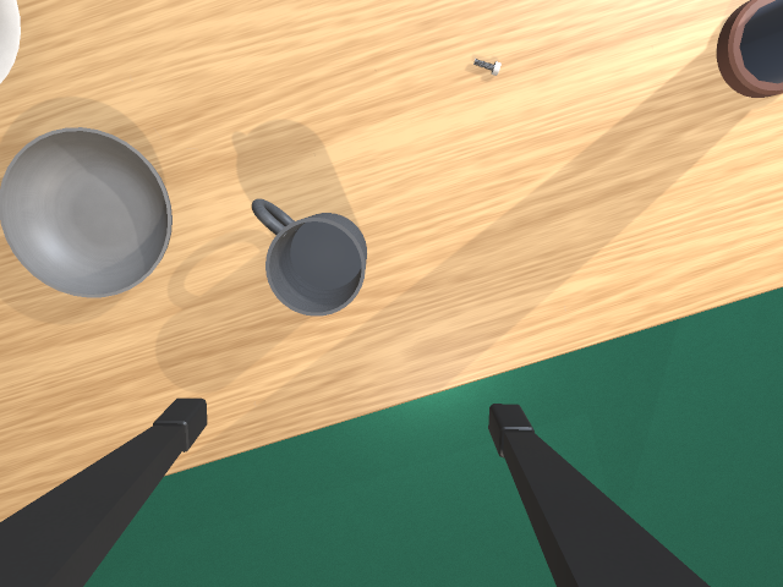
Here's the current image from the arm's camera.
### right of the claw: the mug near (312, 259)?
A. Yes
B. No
B. No

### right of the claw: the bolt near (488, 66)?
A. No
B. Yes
B. Yes

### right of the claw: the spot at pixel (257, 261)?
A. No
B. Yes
A. No

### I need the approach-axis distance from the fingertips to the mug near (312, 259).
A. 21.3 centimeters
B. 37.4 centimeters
B. 37.4 centimeters

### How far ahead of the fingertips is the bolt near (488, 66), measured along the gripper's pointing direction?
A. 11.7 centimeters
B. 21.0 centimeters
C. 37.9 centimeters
C. 37.9 centimeters

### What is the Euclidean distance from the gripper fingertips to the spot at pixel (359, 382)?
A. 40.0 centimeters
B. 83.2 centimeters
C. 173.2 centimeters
A. 40.0 centimeters

